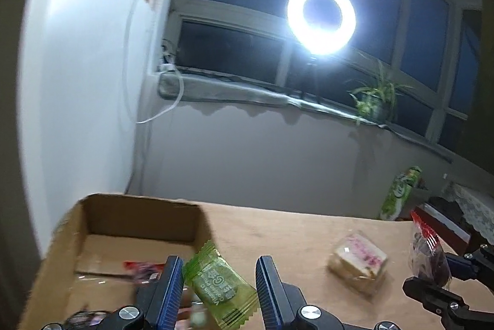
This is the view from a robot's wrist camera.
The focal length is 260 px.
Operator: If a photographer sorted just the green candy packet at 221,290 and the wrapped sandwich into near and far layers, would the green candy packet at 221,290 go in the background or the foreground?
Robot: The foreground.
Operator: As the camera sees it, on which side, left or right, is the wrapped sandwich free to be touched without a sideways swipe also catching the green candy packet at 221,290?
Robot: Right.
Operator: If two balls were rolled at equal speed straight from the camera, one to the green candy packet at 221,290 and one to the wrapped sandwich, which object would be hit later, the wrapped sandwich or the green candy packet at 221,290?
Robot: The wrapped sandwich.
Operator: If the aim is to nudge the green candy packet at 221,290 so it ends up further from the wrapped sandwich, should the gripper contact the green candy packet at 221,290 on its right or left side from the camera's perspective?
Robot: Right.
